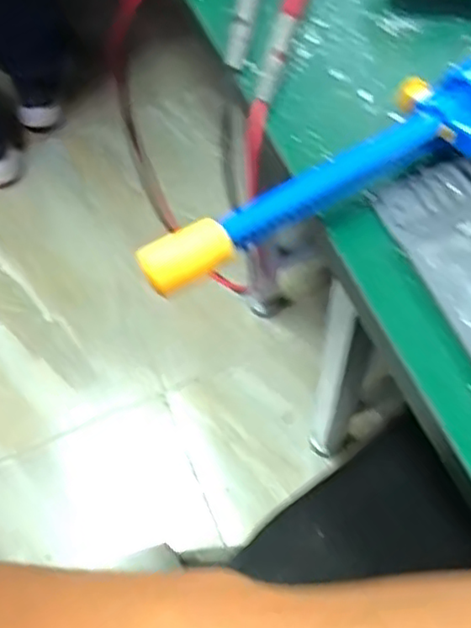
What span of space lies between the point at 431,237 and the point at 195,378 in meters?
0.85

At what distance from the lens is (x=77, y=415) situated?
3.555ft

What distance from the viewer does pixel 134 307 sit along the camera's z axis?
1148 millimetres

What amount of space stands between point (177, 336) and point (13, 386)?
0.28 m

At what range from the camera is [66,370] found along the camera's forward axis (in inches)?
45.11

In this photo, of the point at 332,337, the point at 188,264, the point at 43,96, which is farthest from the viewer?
the point at 43,96

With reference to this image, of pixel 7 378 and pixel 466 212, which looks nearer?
pixel 466 212

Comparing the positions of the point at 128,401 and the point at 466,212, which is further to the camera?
the point at 128,401

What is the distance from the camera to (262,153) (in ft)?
1.00

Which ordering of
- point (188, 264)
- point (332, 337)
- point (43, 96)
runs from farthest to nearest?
point (43, 96) > point (332, 337) > point (188, 264)

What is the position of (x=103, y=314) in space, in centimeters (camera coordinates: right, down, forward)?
(-23.4, 0.0, 116.0)

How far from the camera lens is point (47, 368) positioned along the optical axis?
1.10 m

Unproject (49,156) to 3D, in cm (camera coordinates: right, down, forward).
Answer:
(-37.2, -31.4, 132.3)

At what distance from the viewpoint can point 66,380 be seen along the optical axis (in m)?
1.12

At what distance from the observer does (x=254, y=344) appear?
43.11 inches

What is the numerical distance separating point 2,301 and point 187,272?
3.338ft

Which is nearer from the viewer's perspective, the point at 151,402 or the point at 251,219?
the point at 251,219

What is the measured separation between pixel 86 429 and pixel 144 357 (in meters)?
0.15

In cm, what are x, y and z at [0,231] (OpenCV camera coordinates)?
(-44.8, -15.7, 126.3)

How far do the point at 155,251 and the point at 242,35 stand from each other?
5.59 inches

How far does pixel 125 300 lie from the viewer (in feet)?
3.80

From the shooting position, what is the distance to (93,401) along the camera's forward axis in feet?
3.59

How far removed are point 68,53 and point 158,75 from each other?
204 millimetres
